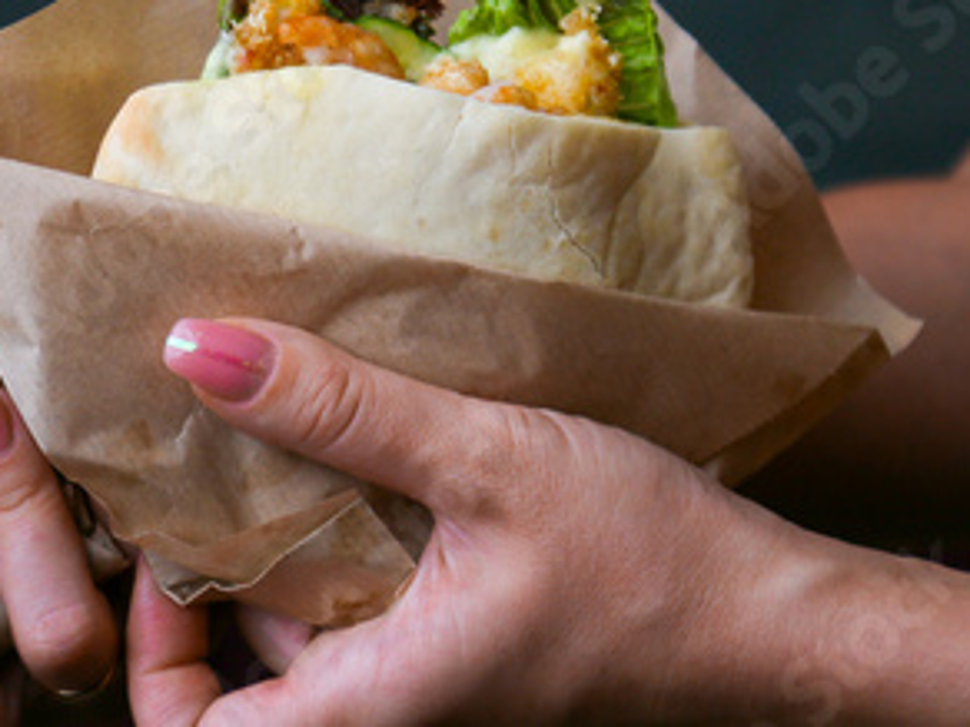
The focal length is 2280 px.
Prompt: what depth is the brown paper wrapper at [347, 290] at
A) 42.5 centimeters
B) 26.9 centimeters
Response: A

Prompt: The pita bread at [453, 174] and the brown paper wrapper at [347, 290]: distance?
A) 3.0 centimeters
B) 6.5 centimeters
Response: A

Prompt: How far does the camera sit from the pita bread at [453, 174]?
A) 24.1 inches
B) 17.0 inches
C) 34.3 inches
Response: B

